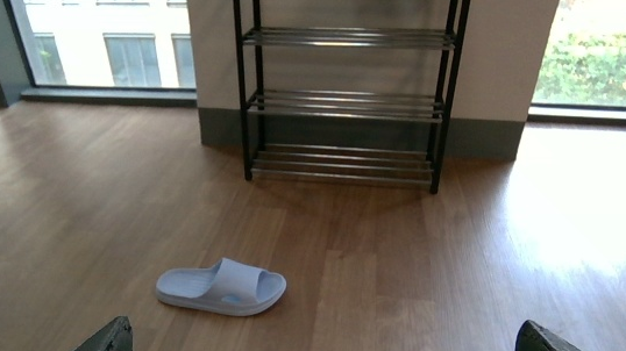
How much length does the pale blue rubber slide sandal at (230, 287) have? Approx. 23.3 cm.
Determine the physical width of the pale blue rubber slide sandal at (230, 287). Approx. 10.0 cm.
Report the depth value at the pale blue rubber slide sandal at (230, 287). Approx. 83.6 cm.
